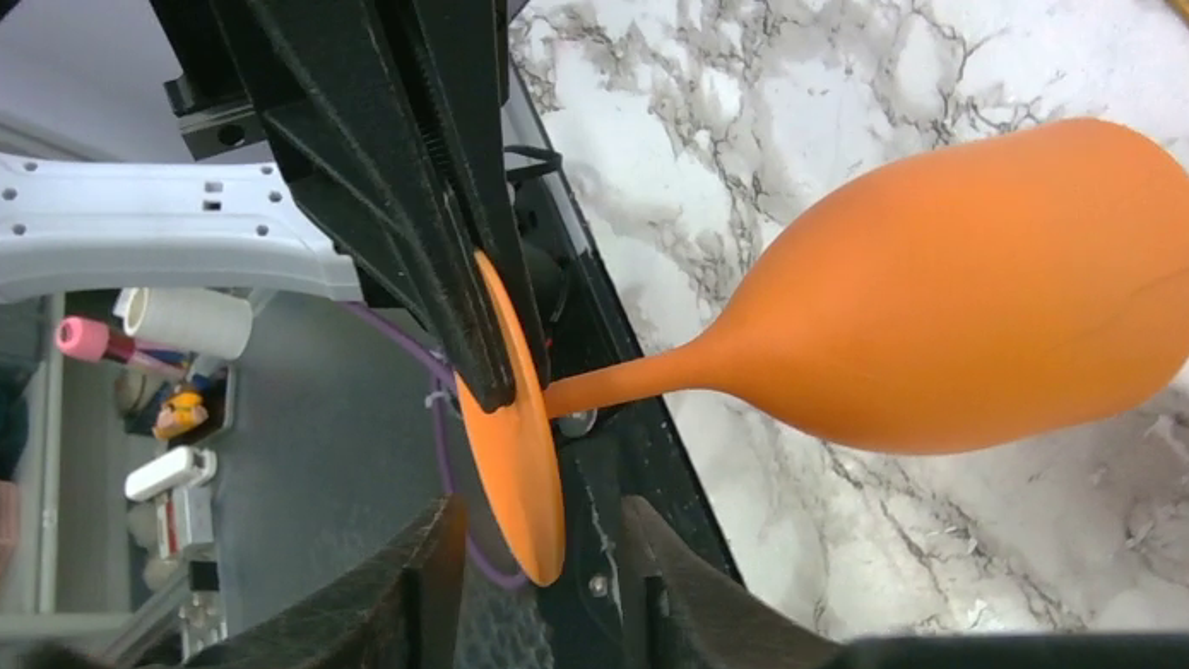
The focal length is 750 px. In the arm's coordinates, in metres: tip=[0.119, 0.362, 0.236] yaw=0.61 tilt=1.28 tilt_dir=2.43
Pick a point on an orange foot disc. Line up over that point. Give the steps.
Orange foot disc: at (508, 435)
Going straight down, the gripper lands at: (544, 509)
Error right in the image ≈ -0.004 m
Error up in the image ≈ 0.015 m
Image right, in the arm's axes = (cos(yaw), sin(yaw)) = (cos(0.61), sin(0.61)) = (0.820, 0.573)
Image up, in the arm's axes = (-sin(yaw), cos(yaw)) = (-0.573, 0.820)
Move = error right · image right + error up · image up = -0.004 · (0.820, 0.573) + 0.015 · (-0.573, 0.820) = (-0.012, 0.010) m
Target = tip + move = (0.119, 0.362) + (-0.012, 0.010) = (0.107, 0.372) m
Distance to move = √((-0.012)² + 0.010²) = 0.016 m
Lined up already (within 0.02 m)? 0.016 < 0.02, so yes
